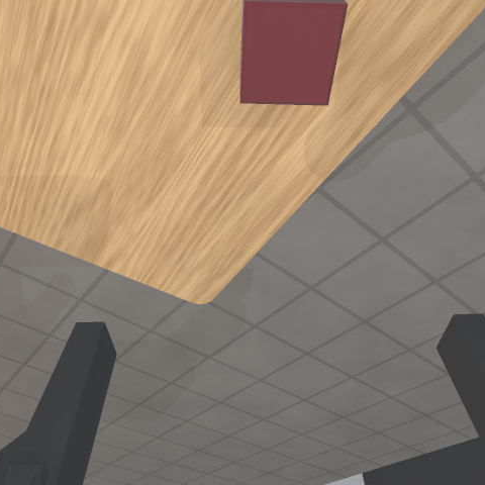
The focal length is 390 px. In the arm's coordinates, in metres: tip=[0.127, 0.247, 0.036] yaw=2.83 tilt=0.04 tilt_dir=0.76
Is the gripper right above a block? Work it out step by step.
Block: at (290, 51)
Where the gripper would land: (260, 151)
Offset right in the picture ≈ 0.007 m
Offset up in the picture ≈ 0.054 m
Picture right, in the arm's axes = (cos(yaw), sin(yaw)) = (cos(2.83), sin(2.83)) = (-0.952, 0.307)
Picture up, in the arm's axes = (-sin(yaw), cos(yaw)) = (-0.307, -0.952)
Move = offset right × picture right + offset up × picture up = 0.007 × (-0.952, 0.307) + 0.054 × (-0.307, -0.952) = (-0.023, -0.049) m
Target = tip + move = (0.127, 0.247) + (-0.023, -0.049) = (0.104, 0.198) m
Length of the move = √((-0.023)² + (-0.049)²) = 0.054 m
Lined up (within 0.02 m)? 0.054 ≥ 0.02, so no
